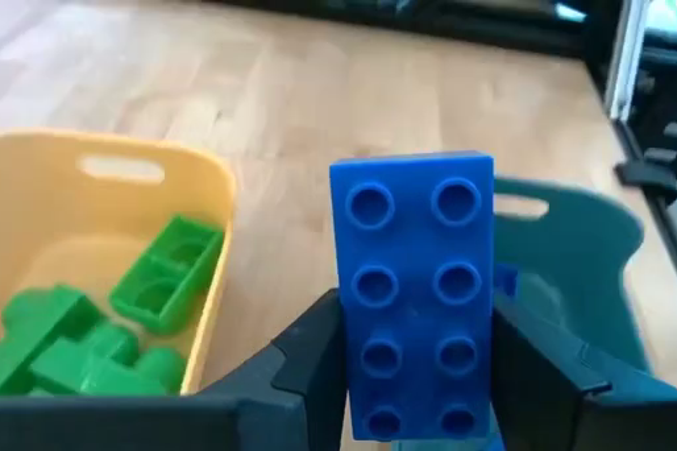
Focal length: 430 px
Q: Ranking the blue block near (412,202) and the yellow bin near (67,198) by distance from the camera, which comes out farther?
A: The yellow bin.
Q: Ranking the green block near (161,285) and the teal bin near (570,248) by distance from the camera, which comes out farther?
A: The teal bin.
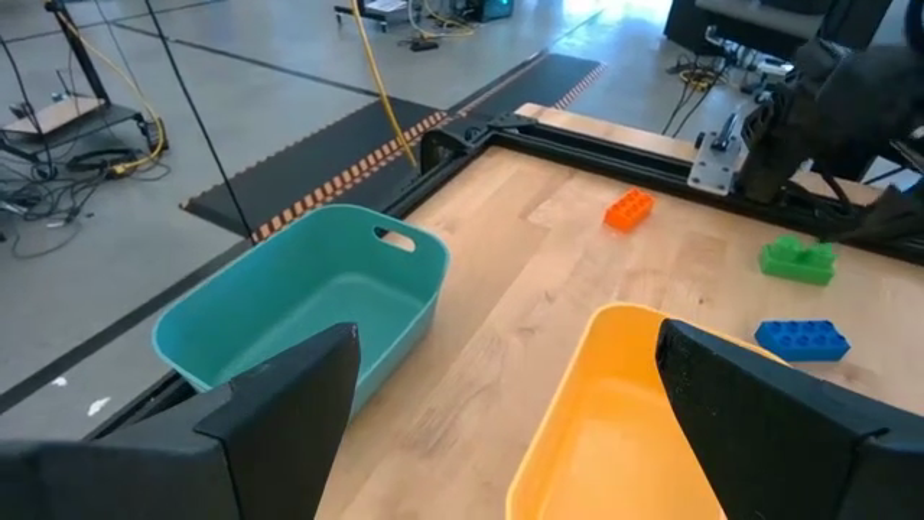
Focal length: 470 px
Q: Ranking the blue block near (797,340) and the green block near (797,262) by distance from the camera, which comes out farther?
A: The green block.
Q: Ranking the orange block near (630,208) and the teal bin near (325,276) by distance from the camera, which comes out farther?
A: The orange block.
